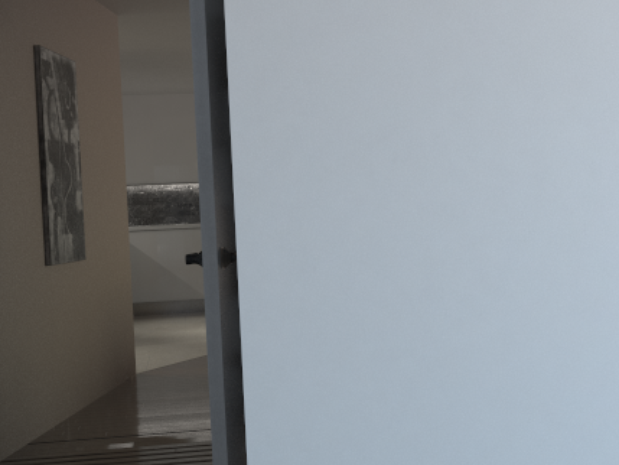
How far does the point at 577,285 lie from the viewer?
2788 mm

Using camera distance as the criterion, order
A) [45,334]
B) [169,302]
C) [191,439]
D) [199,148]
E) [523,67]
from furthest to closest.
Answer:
[169,302]
[45,334]
[191,439]
[199,148]
[523,67]

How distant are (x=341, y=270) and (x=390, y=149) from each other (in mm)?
289

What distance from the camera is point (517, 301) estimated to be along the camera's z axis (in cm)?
280

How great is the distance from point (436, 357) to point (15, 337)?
3.92 m

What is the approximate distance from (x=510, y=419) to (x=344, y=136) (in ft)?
2.39

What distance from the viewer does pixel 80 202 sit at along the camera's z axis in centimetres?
760

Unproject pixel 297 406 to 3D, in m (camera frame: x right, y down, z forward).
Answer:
(-0.02, 0.39, 2.83)

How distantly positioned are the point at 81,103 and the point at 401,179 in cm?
536

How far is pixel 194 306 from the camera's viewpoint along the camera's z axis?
14.6m

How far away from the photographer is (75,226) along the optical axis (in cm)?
748

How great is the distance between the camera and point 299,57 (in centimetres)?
282

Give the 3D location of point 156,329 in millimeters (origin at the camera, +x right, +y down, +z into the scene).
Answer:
(-1465, 946, 12560)

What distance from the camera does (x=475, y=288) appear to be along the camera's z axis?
2.80 meters

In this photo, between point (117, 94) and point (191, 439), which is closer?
point (191, 439)

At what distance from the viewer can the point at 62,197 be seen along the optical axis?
722cm

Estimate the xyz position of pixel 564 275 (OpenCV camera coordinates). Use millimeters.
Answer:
(569, 95, 2789)

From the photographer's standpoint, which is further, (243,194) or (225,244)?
(225,244)

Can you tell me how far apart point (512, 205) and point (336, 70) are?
491 mm

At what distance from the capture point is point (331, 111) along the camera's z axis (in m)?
2.81

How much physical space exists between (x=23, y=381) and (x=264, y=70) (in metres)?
3.99

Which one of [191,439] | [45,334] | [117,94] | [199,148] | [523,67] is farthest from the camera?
[117,94]

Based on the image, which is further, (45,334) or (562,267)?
(45,334)
